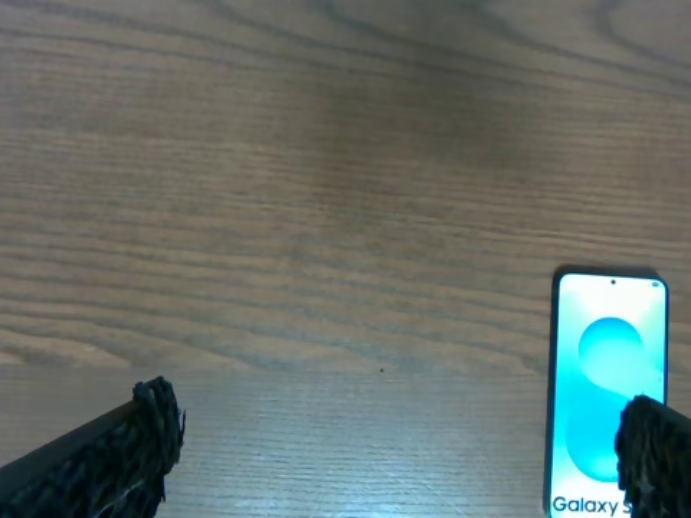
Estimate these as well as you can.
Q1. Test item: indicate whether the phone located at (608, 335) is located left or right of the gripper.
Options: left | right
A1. right

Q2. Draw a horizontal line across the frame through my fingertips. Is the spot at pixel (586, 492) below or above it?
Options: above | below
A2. below

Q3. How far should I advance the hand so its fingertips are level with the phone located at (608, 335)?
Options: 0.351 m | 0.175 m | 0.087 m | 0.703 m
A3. 0.175 m

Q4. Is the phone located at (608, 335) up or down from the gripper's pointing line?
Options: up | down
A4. down

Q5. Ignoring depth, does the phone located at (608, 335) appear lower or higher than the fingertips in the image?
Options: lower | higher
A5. higher

